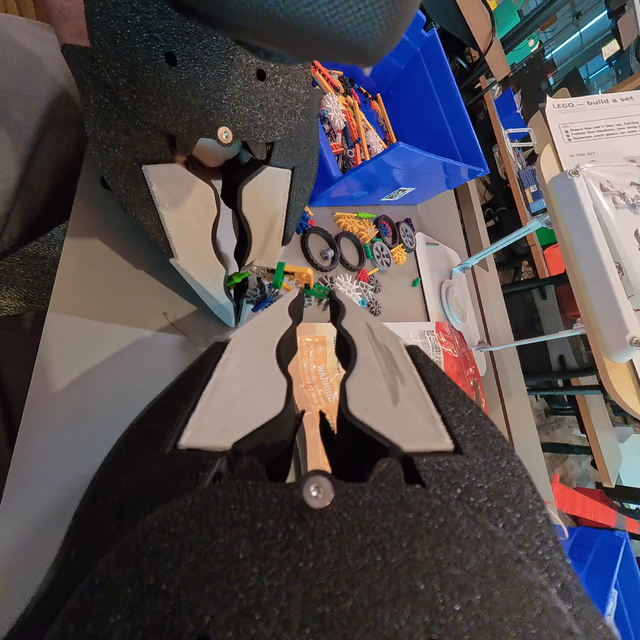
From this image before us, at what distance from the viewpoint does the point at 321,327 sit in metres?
0.226

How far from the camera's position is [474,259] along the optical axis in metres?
0.431

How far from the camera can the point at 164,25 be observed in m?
0.083

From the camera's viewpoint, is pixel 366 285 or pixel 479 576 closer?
pixel 479 576

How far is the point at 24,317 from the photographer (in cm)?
20.4

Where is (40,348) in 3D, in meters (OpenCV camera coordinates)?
(-0.129, 0.013, 0.124)

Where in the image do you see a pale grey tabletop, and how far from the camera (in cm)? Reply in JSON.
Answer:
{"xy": [436, 221], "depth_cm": 47.9}

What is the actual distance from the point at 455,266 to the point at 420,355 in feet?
1.479

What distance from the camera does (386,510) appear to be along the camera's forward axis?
4.9 centimetres

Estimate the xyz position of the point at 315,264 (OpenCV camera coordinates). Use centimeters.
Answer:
(-0.4, -5.1, 24.7)

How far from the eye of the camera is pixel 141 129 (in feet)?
0.323

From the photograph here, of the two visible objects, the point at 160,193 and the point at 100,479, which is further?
the point at 160,193

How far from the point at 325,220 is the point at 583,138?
13.38 inches

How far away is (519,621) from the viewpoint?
0.124 feet

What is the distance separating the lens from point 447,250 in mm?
473

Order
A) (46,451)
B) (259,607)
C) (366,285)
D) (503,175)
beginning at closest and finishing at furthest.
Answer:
(259,607), (46,451), (366,285), (503,175)

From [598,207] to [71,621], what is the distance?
17.46 inches

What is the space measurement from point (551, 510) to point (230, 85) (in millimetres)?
748
